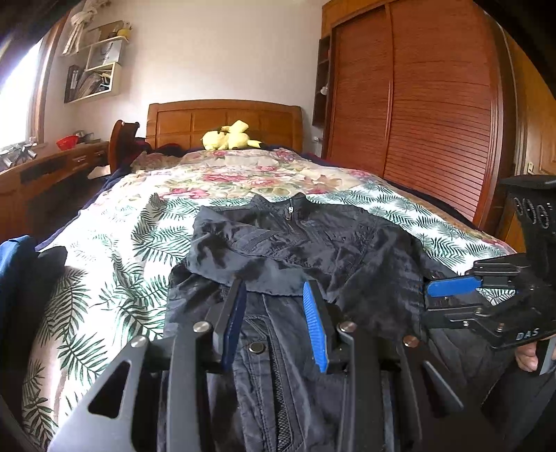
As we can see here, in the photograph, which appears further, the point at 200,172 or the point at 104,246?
the point at 200,172

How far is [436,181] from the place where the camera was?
82.3 cm

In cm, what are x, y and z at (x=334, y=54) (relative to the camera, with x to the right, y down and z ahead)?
(51.8, -156.9, 135.5)

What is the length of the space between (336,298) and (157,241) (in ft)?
1.215

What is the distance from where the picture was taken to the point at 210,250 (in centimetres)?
35.3

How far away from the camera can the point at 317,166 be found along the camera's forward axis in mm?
1326

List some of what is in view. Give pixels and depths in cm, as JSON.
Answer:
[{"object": "bed", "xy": [115, 243], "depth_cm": 36.2}, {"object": "headboard", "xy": [222, 121], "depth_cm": 168.4}]

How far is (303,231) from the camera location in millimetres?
494

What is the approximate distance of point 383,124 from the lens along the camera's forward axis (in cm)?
110.5

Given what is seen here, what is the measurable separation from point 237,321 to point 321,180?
101.0cm

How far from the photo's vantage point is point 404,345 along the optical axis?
0.062m

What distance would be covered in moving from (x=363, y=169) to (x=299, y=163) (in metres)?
0.455

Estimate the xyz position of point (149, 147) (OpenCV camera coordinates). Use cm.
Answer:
(-99.5, -65.8, 137.7)

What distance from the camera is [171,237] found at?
0.432 m

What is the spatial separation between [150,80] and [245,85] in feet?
3.037

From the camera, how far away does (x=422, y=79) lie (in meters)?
0.718

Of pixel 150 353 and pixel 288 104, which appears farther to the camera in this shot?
pixel 288 104

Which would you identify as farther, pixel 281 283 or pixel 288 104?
pixel 288 104
